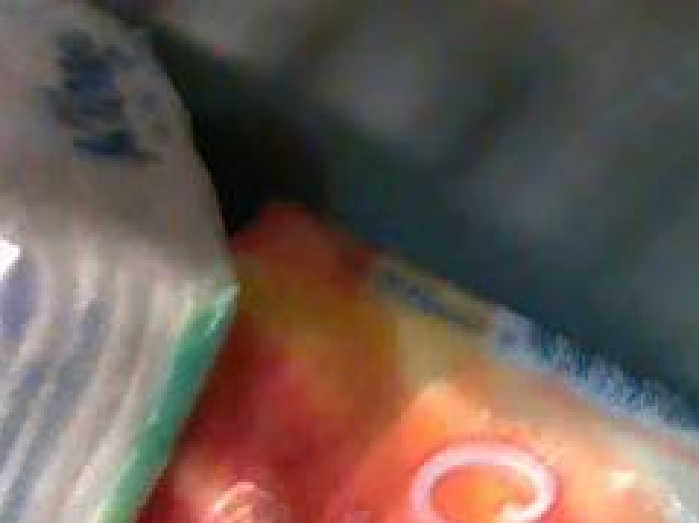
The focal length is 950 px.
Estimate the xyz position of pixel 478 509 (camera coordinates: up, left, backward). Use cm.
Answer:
(-2.2, -1.2, -8.4)

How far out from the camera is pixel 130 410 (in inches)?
2.94

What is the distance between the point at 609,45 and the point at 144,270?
50 millimetres

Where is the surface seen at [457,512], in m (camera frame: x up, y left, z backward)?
(-0.023, -0.010, -0.084)

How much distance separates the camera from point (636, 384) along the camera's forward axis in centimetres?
9.2

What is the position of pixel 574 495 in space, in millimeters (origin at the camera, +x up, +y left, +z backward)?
(-21, -20, -82)

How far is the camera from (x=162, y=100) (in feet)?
0.312

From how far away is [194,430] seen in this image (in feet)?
0.284

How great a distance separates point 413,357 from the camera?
86 millimetres

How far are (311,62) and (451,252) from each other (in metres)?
0.024

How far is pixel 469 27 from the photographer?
9.6 cm

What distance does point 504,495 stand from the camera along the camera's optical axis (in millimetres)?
83

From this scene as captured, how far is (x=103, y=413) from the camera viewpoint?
0.074 meters

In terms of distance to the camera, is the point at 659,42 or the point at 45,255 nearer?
the point at 45,255

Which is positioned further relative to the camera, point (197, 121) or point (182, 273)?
point (197, 121)

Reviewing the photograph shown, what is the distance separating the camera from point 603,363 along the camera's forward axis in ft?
0.327

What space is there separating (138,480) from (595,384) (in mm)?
41

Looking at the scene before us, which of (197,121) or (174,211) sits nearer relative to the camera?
(174,211)

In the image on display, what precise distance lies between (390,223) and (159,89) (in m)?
0.026

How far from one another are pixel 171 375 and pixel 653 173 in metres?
0.051
